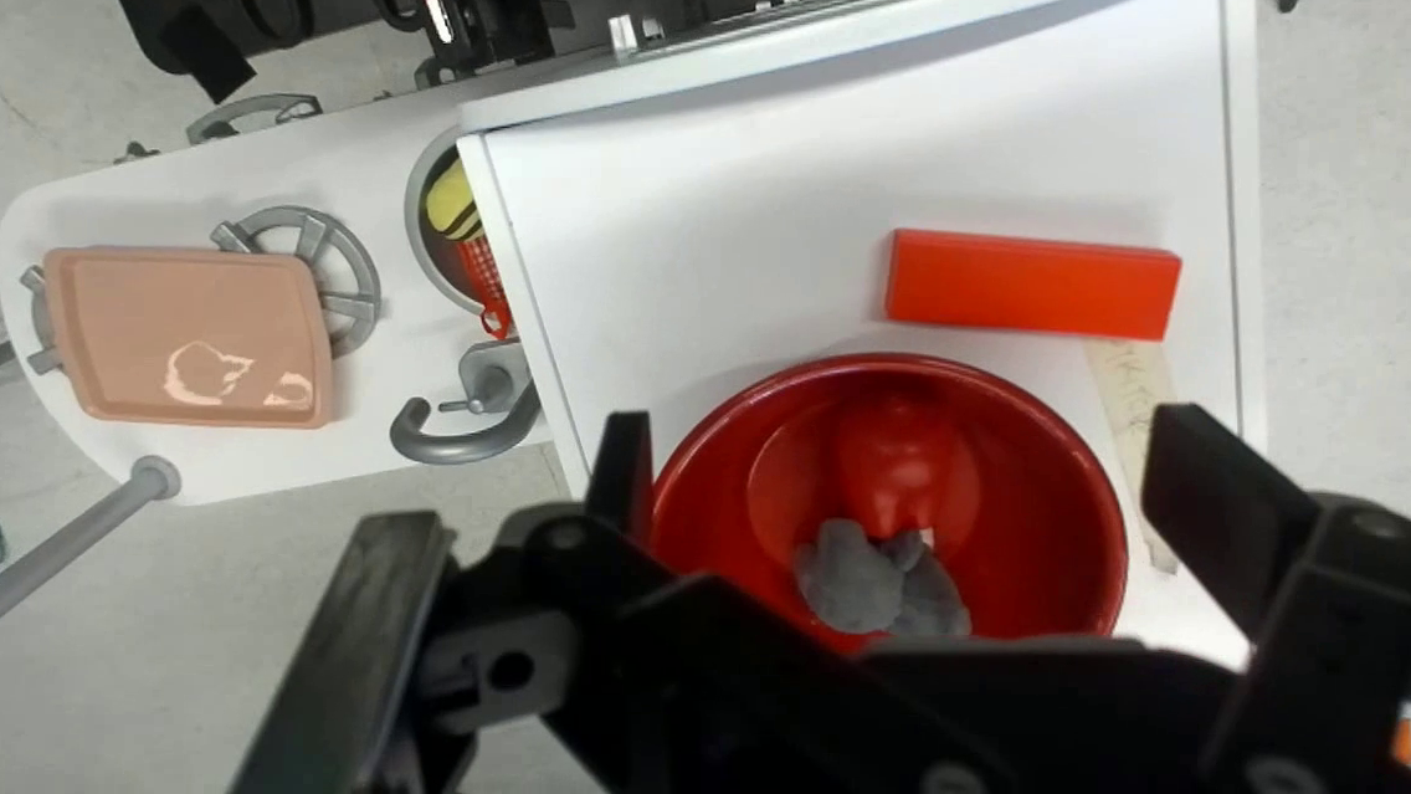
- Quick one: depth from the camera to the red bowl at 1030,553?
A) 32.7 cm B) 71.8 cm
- A
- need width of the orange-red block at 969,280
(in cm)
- 3.0 cm
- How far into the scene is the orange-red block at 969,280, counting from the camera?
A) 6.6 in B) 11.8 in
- B
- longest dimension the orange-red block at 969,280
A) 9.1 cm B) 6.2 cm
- A
